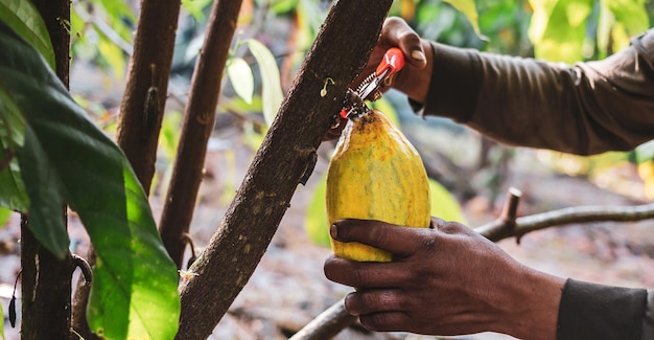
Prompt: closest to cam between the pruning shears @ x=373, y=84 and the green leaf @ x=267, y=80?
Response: pruning shears

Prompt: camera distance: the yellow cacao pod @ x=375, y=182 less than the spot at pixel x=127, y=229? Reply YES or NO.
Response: NO

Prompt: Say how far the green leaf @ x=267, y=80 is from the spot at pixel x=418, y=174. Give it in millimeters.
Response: 360

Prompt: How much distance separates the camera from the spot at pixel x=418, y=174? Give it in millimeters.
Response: 928

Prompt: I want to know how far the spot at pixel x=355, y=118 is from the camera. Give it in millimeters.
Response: 936

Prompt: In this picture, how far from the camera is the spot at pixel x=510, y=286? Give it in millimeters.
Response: 1006

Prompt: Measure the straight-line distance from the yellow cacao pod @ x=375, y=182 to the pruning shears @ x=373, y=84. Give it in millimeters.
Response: 143

